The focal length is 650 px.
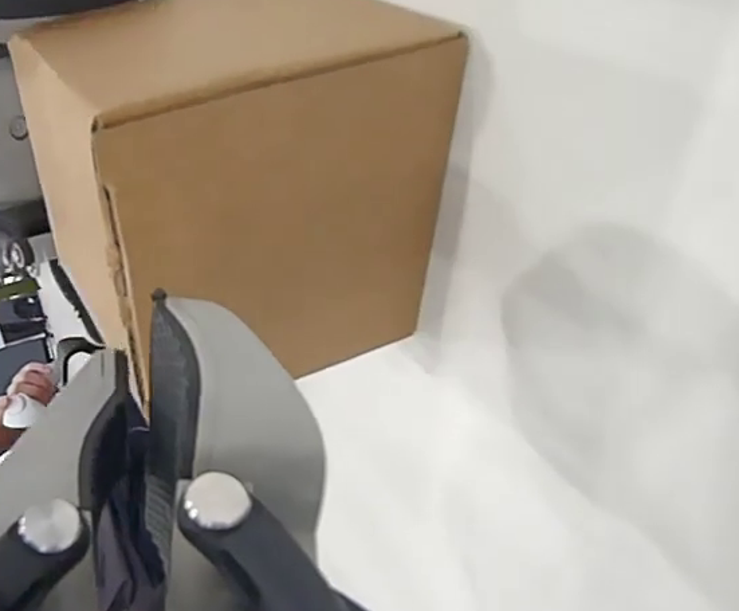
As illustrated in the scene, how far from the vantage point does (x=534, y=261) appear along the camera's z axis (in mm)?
145

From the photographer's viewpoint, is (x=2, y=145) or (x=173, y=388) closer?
(x=173, y=388)

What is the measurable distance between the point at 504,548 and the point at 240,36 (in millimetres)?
145

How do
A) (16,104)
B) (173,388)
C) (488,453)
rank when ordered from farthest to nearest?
(16,104)
(488,453)
(173,388)

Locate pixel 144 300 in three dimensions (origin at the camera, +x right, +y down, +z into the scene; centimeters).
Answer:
(-4.7, -0.2, 13.0)

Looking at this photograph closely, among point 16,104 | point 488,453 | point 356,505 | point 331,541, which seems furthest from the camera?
point 331,541

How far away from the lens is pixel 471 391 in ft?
0.57

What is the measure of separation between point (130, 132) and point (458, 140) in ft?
0.24

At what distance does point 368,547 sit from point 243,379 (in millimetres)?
185

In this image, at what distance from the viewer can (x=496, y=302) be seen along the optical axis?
0.16m

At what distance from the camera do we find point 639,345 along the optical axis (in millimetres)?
130

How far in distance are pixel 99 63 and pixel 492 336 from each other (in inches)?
4.21

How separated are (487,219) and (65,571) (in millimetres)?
113

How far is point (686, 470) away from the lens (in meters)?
0.13

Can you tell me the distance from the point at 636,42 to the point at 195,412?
0.09m

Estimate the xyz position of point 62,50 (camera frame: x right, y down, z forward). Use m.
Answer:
(-0.069, -0.060, 0.135)

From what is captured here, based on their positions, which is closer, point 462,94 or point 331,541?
point 462,94

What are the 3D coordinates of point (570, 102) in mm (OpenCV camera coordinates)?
(33, -35, 126)

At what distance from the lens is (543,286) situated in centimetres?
14.4

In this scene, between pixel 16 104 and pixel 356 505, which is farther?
pixel 356 505

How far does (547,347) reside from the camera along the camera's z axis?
0.486ft

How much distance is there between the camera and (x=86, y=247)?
0.14 m

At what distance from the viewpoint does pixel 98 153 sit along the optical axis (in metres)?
0.11
